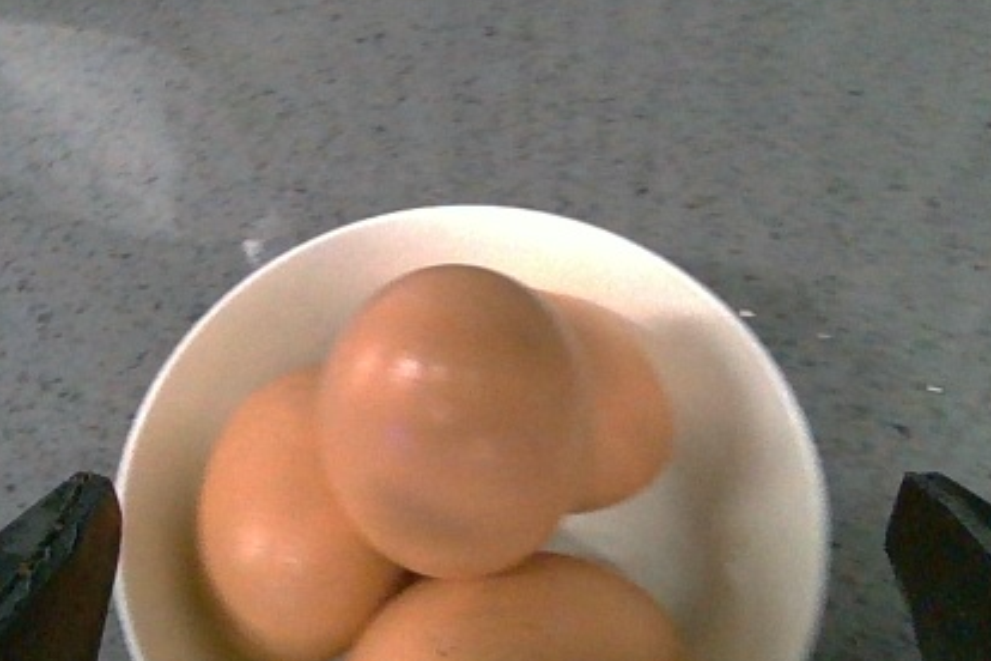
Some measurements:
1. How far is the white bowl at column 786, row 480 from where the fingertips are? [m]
It measures 0.078 m.
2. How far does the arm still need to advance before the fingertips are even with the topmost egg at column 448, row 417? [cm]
About 2.8 cm along the axis.
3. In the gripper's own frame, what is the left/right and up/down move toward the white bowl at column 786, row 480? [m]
It's 0.054 m right and 0.036 m down.
